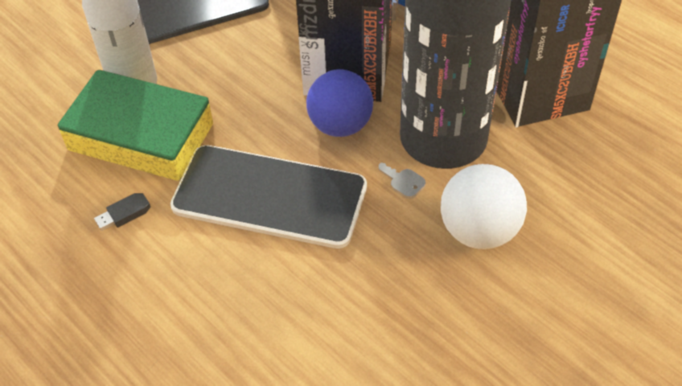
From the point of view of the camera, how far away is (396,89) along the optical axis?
812 mm

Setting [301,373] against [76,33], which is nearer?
[301,373]

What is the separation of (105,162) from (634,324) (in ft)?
1.464

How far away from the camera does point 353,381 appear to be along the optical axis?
2.105 ft

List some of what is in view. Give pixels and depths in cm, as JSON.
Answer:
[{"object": "phone", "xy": [270, 196], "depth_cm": 73.2}]

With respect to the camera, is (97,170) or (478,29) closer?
(478,29)

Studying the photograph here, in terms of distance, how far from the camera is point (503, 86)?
78.5cm

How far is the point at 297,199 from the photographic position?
2.394ft

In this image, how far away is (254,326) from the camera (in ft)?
2.199

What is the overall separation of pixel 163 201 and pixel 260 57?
180mm

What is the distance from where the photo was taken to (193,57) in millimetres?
843

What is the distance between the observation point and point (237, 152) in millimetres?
761

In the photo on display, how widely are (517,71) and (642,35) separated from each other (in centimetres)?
17.7

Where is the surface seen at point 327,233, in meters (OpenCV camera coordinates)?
(-0.010, 0.032, 0.709)

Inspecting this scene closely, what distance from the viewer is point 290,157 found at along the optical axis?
2.518 feet

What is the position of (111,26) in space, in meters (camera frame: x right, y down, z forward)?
(-0.189, -0.137, 0.745)

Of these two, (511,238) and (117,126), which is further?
(117,126)

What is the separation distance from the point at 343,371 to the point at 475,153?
0.223 m
